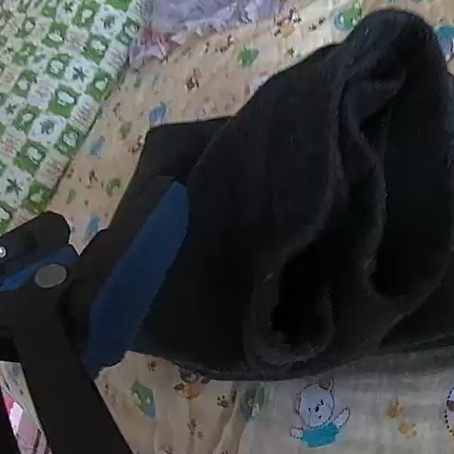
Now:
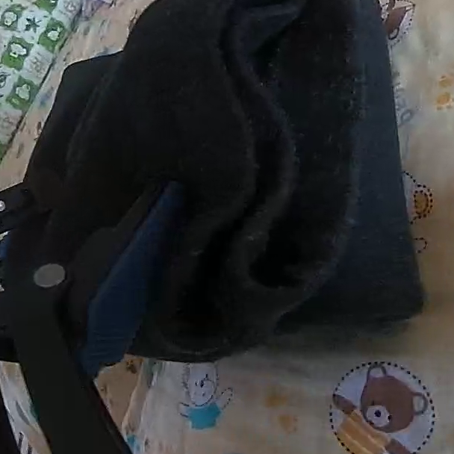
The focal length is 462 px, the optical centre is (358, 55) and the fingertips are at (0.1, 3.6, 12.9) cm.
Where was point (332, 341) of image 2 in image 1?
[442, 360]
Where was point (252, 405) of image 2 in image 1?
[372, 420]
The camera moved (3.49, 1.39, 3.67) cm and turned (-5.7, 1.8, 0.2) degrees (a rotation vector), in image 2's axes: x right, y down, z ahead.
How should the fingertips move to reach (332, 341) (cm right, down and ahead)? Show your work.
Same point in image 1: (442, 360)
Lens distortion: too large to triangulate
Depth by eye ≈ 11.7 cm
Right of the camera ≈ -0.8 cm
Down from the camera ≈ 8.4 cm
From the fingertips = (right, down, depth) − fingertips = (-0.8, 8.4, 11.7) − (0.1, 3.6, 12.9) = (-0.9, 4.8, -1.2) cm
Between the fingers? no
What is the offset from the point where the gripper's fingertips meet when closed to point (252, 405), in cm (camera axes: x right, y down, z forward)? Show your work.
Same point in image 1: (372, 420)
Lens distortion: too large to triangulate
Depth by eye ≈ 11.3 cm
Right of the camera ≈ -3.4 cm
Down from the camera ≈ 11.2 cm
From the fingertips = (right, down, depth) − fingertips = (-3.4, 11.2, 11.3) − (0.1, 3.6, 12.9) = (-3.5, 7.6, -1.6) cm
Between the fingers? no
